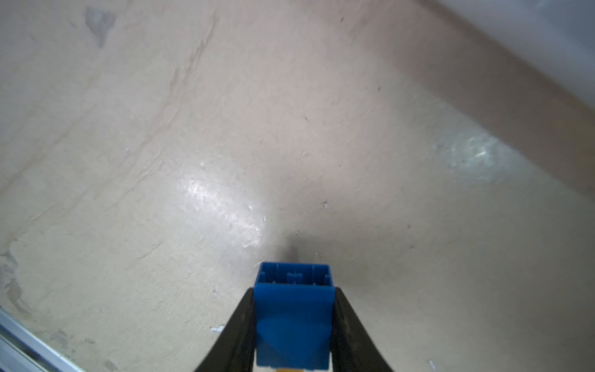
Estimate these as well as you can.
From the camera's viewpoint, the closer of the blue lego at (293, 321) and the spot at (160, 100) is the blue lego at (293, 321).
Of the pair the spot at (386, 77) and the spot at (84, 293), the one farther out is the spot at (84, 293).
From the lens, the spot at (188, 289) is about 12.4 cm away.
